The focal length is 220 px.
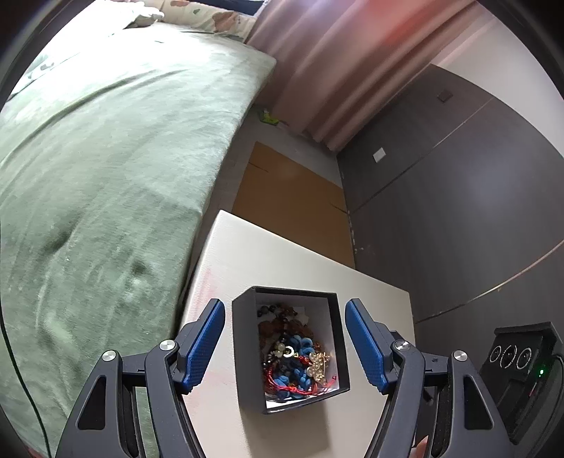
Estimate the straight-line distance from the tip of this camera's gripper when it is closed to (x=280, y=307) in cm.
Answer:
11.1

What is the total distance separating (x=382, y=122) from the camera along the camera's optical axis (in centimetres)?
122.1

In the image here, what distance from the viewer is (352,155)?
1.44 meters

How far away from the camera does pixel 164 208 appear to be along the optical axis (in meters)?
0.23

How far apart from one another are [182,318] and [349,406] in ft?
0.81

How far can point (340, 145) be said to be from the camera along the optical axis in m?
1.50

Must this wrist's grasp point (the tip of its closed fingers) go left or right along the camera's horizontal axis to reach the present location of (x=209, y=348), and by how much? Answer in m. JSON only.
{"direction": "left", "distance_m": 0.035}

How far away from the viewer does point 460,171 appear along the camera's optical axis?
651mm

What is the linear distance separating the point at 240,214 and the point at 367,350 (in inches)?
32.17

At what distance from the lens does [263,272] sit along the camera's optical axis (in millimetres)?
266

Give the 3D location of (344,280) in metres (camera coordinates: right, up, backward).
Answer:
(0.099, -0.059, -0.340)

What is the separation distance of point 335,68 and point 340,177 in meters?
0.78

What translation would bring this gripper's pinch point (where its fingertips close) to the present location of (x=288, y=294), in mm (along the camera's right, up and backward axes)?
(5, -14, -81)

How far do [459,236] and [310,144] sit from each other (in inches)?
48.52

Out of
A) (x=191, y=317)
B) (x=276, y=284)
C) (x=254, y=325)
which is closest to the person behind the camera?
(x=254, y=325)

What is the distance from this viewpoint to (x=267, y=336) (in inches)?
8.11

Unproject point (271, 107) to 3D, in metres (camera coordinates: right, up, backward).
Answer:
(-0.086, 0.948, -1.287)

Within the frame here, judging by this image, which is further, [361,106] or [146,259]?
[361,106]

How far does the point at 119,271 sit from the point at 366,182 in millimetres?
1299

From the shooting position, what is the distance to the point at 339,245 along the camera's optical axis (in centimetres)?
109.3

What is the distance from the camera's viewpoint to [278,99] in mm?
1220

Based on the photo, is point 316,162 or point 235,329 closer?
point 235,329

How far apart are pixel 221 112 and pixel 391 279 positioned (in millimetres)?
869

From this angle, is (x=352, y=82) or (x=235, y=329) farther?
(x=352, y=82)

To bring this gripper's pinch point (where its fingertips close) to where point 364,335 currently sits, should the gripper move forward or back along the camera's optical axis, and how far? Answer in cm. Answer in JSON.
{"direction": "back", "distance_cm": 4.3}

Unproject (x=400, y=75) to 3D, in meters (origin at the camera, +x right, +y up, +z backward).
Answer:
(0.758, 1.103, -0.933)

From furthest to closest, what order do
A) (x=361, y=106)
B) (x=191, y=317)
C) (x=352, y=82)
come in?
(x=361, y=106)
(x=352, y=82)
(x=191, y=317)
